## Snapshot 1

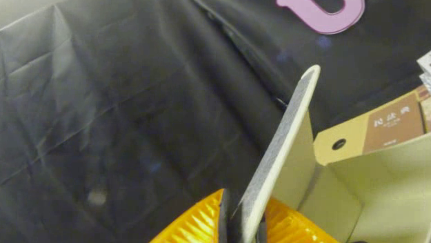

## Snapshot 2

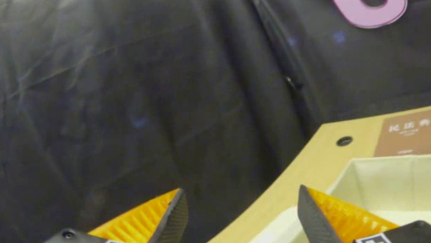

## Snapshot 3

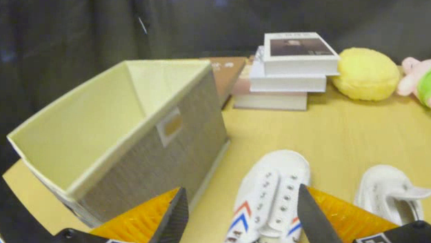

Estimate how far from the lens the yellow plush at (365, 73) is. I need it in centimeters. 39.7
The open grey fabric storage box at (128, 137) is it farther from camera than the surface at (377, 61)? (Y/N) N
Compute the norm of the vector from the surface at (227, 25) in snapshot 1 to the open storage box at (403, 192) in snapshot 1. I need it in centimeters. 117.5
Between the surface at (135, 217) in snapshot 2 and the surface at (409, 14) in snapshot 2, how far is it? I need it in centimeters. 97.6
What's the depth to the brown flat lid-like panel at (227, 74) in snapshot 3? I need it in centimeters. 58.6
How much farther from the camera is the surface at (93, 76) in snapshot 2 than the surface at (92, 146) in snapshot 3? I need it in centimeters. 28.0
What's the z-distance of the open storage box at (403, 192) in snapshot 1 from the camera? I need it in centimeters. 25.7
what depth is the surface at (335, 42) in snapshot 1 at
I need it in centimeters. 81.0
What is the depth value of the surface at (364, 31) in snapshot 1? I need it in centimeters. 69.2
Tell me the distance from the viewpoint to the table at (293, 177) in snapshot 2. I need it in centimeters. 63.1
